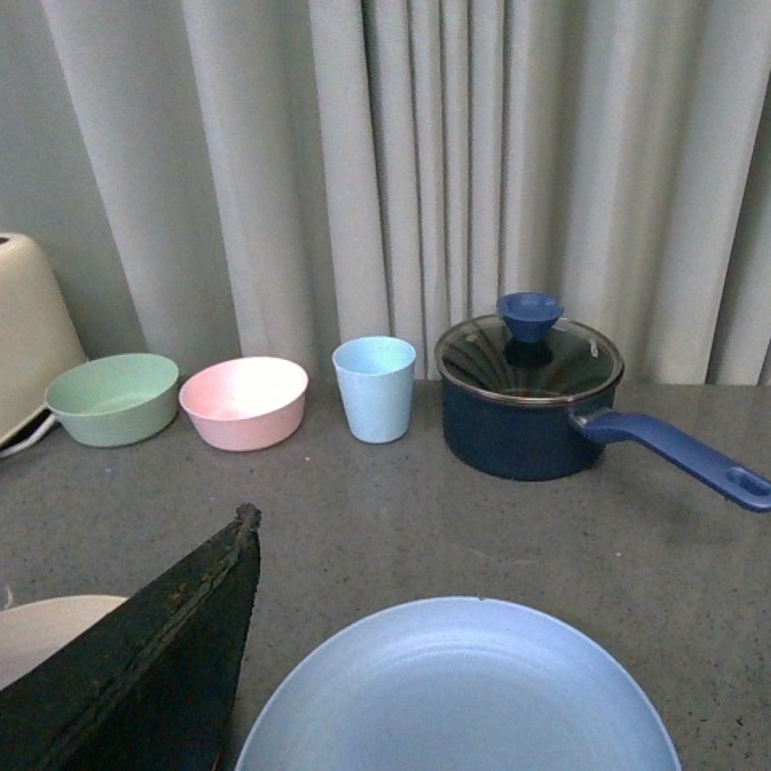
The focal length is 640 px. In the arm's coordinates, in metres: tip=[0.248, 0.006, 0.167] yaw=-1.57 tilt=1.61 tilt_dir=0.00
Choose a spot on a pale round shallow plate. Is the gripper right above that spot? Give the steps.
Pale round shallow plate: pixel (450, 683)
Going straight down, the gripper lands: below the image
Gap right in the image ≈ -0.025 m
Gap up in the image ≈ 0.177 m
Image right, in the arm's axes = (cos(yaw), sin(yaw)) = (cos(-1.57), sin(-1.57)) = (0.001, -1.000)
Image up, in the arm's axes = (-sin(yaw), cos(yaw)) = (1.000, 0.001)
Move = gap right * image right + gap up * image up = -0.025 * (0.001, -1.000) + 0.177 * (1.000, 0.001) = (0.177, 0.025) m
Target = tip + move = (0.248, 0.006) + (0.177, 0.025) = (0.425, 0.031) m
Distance to move = sqrt(0.177^2 + 0.025^2) = 0.179 m
Lined up (within 0.02 m)? 0.179 >= 0.02, so no
